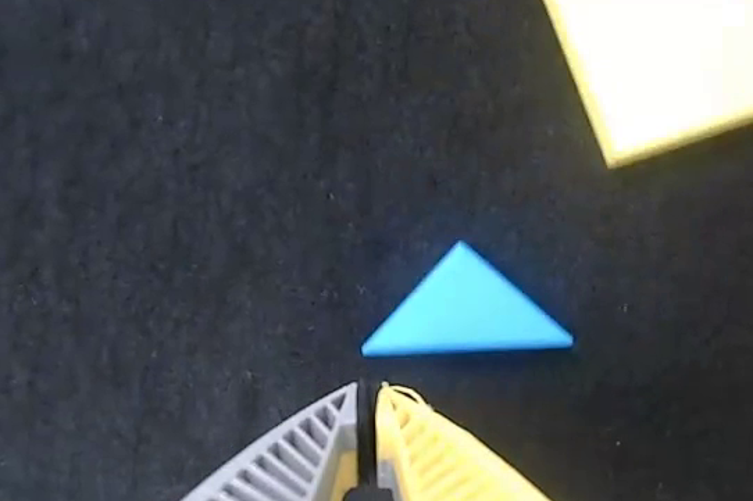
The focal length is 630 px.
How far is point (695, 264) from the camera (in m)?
0.149
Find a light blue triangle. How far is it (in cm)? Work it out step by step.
Position in the image: (467, 308)
Edges: (462, 241), (467, 351)
Size in pixels = √((467 − 462)² + (351 − 241)²) = 110 px
True size ≈ 2.5 cm
Distance = focal length × true size ÷ size in pixels = 630 × 2.5 ÷ 110 = 14.3 cm
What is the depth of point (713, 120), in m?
0.152
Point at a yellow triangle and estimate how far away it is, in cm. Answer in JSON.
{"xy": [689, 53], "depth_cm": 15.4}
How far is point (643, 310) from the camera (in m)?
0.150
